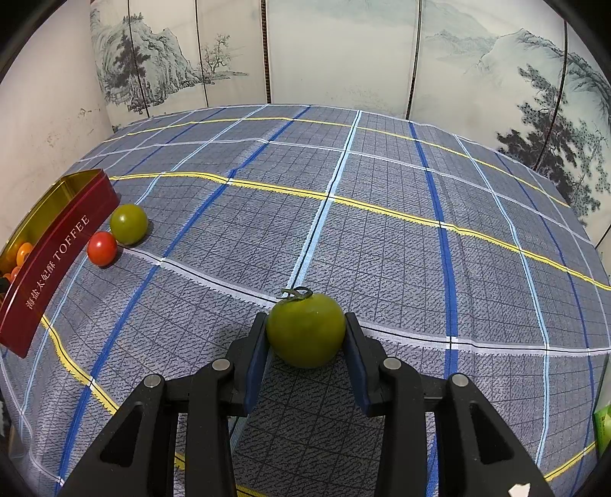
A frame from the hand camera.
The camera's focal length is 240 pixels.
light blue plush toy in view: no
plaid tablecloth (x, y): (382, 229)
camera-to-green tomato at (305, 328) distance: 3.8 in
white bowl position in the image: white bowl not visible
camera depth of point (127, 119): 41.8 in
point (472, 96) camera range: 17.6 in
